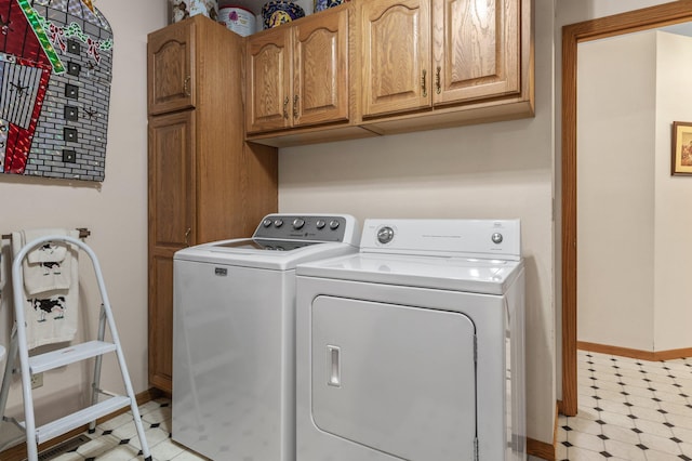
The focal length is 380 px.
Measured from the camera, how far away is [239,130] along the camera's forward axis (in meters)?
2.28

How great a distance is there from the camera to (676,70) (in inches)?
121

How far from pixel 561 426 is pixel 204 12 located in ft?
9.89

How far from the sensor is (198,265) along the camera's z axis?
1.78 metres

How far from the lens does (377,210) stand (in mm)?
2258

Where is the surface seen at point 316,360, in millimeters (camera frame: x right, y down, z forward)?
(-113, 494, 1461)

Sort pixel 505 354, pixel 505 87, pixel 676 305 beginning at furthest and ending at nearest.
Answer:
pixel 676 305 → pixel 505 87 → pixel 505 354

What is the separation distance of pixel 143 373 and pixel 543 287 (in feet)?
7.47

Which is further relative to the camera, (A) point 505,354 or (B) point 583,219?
(B) point 583,219

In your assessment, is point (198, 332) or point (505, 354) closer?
point (505, 354)

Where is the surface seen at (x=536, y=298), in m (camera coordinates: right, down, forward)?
(0.91, 0.32, 1.84)

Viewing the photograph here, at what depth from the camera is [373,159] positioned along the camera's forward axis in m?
2.26

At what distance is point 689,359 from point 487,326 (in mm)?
3117

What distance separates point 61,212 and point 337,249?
140cm

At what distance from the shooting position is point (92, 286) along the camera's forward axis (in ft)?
6.82

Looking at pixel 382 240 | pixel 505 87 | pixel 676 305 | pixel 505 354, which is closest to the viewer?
pixel 505 354

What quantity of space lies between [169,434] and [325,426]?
107 centimetres

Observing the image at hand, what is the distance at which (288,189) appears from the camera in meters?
2.58

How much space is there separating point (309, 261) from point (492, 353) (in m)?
0.83

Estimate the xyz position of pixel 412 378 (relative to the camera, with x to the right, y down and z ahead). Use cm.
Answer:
(22, 48, 125)

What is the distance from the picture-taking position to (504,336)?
1123 mm

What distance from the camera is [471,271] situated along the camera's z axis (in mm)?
1330

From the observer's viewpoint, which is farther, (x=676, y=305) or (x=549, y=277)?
(x=676, y=305)
